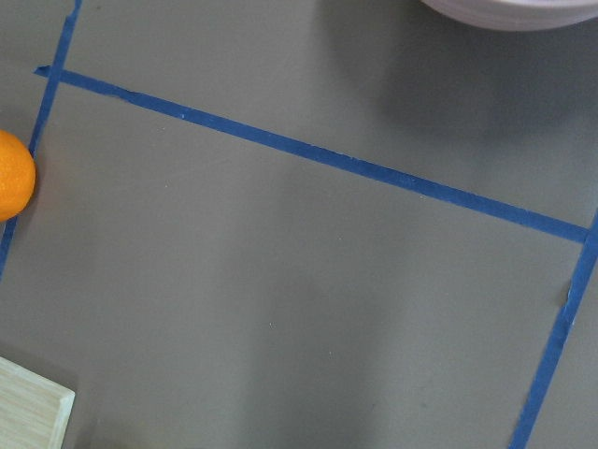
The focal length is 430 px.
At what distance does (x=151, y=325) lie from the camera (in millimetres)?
325

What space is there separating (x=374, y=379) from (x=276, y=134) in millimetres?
183

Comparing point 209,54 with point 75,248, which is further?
point 75,248

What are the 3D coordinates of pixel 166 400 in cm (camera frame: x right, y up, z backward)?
(-10.0, -13.3, -32.3)

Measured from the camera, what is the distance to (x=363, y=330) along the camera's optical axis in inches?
11.64

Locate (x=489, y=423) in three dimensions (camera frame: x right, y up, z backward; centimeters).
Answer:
(12.3, -13.1, -28.1)

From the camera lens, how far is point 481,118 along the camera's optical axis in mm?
280

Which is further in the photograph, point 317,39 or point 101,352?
point 101,352

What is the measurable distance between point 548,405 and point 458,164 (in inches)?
6.47

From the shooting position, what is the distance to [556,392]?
0.274m

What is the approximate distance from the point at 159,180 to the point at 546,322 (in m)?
0.282

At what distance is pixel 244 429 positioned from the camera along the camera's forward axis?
312 millimetres

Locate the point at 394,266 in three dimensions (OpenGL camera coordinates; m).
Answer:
(0.064, -0.029, -0.291)

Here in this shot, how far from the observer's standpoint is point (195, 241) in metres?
0.318

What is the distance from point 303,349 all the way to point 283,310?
3.1 centimetres

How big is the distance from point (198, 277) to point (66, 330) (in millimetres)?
119

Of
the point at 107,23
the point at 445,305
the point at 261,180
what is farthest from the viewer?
the point at 107,23

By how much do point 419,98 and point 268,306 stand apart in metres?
0.176

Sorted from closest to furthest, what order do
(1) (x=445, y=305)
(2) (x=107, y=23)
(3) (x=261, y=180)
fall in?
(1) (x=445, y=305) < (3) (x=261, y=180) < (2) (x=107, y=23)

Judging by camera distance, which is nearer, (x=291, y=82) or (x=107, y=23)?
(x=291, y=82)

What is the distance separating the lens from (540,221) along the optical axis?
274mm

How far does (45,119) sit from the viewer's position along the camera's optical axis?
1.115ft

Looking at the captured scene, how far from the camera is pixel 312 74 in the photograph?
300mm
